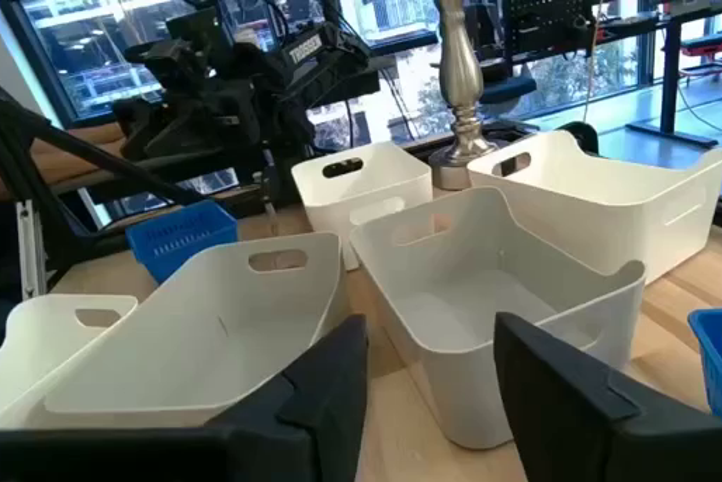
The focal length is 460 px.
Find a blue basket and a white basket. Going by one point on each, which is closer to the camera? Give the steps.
Blue basket: pixel (169, 238), depth ≈ 56.6 cm
White basket: pixel (622, 211), depth ≈ 32.0 cm
Compare the depths: 32.0 < 56.6
Closer: white basket
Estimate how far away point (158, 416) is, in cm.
22.8
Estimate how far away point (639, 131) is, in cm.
341.7
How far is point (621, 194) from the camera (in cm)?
45.5
